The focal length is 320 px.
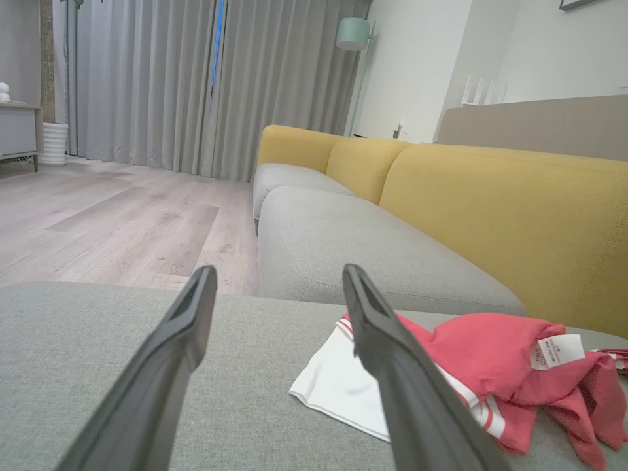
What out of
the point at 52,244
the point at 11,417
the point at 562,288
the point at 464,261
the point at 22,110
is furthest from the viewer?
the point at 22,110

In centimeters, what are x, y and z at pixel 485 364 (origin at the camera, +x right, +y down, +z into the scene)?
(14.9, 11.4, 28.9)

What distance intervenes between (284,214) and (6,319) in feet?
2.799

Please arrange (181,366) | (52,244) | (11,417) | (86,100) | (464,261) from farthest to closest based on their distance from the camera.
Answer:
(86,100) > (52,244) > (464,261) > (11,417) > (181,366)

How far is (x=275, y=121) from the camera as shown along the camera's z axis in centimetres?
354.8

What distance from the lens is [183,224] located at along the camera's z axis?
5.893 feet

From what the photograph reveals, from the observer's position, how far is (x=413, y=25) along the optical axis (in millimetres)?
2396

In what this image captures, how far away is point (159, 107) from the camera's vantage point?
3.265 metres

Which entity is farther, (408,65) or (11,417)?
(408,65)

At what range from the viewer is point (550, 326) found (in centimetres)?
34.1

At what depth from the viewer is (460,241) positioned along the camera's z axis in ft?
3.557

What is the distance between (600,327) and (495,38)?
5.608 ft

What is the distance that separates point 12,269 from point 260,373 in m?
1.206

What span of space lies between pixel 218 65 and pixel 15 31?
1724 mm

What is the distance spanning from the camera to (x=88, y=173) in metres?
2.585

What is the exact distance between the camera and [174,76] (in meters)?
3.216

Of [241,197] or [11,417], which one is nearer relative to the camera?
[11,417]

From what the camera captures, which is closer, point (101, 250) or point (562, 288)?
point (562, 288)

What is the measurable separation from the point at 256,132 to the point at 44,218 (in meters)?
2.446

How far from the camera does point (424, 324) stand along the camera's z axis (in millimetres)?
462

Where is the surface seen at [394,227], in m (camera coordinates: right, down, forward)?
(0.260, -0.026, 1.092)

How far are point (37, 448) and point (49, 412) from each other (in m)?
0.030

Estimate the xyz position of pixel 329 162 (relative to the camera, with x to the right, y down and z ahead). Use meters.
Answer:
(0.124, -0.623, 2.801)
